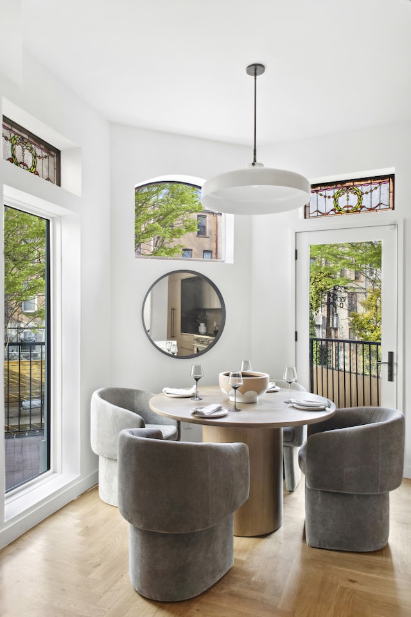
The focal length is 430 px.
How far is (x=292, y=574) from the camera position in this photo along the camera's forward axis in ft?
7.35

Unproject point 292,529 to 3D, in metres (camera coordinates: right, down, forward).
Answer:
(0.55, 1.39, 2.74)

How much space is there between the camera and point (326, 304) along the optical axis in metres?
4.05

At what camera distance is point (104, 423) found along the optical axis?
3027 millimetres

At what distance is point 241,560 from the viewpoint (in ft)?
7.77

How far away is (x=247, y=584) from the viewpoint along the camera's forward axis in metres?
2.16

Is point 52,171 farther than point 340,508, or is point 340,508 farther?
point 52,171

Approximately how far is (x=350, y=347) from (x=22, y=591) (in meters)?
3.05

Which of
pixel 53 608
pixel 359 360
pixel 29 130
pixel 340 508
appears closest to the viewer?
pixel 53 608

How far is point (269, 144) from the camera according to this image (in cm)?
423

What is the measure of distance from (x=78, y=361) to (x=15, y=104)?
178cm

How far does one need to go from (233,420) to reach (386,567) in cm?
111

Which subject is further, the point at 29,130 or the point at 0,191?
the point at 29,130

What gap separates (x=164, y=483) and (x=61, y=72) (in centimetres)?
273

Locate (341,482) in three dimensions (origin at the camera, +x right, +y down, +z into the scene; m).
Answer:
(0.75, 0.97, 2.41)

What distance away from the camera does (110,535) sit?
104 inches

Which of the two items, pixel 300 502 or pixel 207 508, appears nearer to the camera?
pixel 207 508

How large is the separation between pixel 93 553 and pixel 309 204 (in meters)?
3.39

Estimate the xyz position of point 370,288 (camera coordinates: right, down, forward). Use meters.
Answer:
(1.48, -0.18, 3.87)

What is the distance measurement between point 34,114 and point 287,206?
175cm

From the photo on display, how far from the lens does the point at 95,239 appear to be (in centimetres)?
354

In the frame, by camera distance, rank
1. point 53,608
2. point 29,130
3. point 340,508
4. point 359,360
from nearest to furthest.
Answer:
point 53,608, point 340,508, point 29,130, point 359,360

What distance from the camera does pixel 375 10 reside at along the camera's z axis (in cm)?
233
